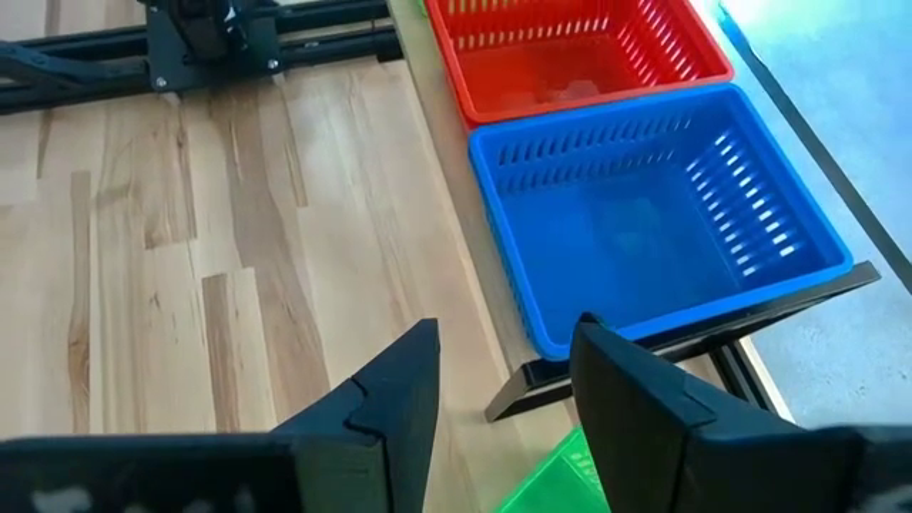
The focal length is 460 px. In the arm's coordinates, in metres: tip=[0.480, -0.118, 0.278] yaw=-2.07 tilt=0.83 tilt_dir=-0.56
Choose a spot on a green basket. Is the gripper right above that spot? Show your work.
Green basket: at (562, 489)
Spot straight below the gripper: (457, 442)
Offset right in the picture ~ 0.081 m
Offset up in the picture ~ -0.033 m
Picture right, in the arm's axes = (cos(yaw), sin(yaw)) = (cos(-2.07), sin(-2.07)) = (-0.479, -0.878)
Picture up, in the arm's axes = (-sin(yaw), cos(yaw)) = (0.878, -0.479)
Move = offset right * picture right + offset up * picture up = 0.081 * (-0.479, -0.878) + (-0.033) * (0.878, -0.479) = (-0.068, -0.055) m
Target = tip + move = (0.480, -0.118) + (-0.068, -0.055) = (0.412, -0.173) m
Length of the move = sqrt((-0.068)**2 + (-0.055)**2) = 0.087 m
Lined up (within 0.02 m)? 0.087 >= 0.02, so no
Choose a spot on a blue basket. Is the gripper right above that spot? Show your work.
Blue basket: at (660, 225)
Spot straight below the gripper: (457, 442)
Offset right in the picture ~ 0.125 m
Offset up in the picture ~ 0.123 m
Picture right, in the arm's axes = (cos(yaw), sin(yaw)) = (cos(-2.07), sin(-2.07)) = (-0.479, -0.878)
Picture up, in the arm's axes = (-sin(yaw), cos(yaw)) = (0.878, -0.479)
Move = offset right * picture right + offset up * picture up = 0.125 * (-0.479, -0.878) + 0.123 * (0.878, -0.479) = (0.048, -0.169) m
Target = tip + move = (0.480, -0.118) + (0.048, -0.169) = (0.528, -0.287) m
Length of the move = sqrt(0.048**2 + (-0.169)**2) = 0.176 m
Lined up (within 0.02 m)? 0.176 >= 0.02, so no
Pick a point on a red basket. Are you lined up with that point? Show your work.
Red basket: at (543, 56)
Spot straight below the gripper: (457, 442)
Offset right in the picture ~ 0.062 m
Offset up in the picture ~ 0.290 m
Picture right, in the arm's axes = (cos(yaw), sin(yaw)) = (cos(-2.07), sin(-2.07)) = (-0.479, -0.878)
Picture up, in the arm's axes = (-sin(yaw), cos(yaw)) = (0.878, -0.479)
Move = offset right * picture right + offset up * picture up = 0.062 * (-0.479, -0.878) + 0.290 * (0.878, -0.479) = (0.225, -0.193) m
Target = tip + move = (0.480, -0.118) + (0.225, -0.193) = (0.705, -0.311) m
Length of the move = sqrt(0.225**2 + (-0.193)**2) = 0.296 m
Lined up (within 0.02 m)? 0.296 >= 0.02, so no
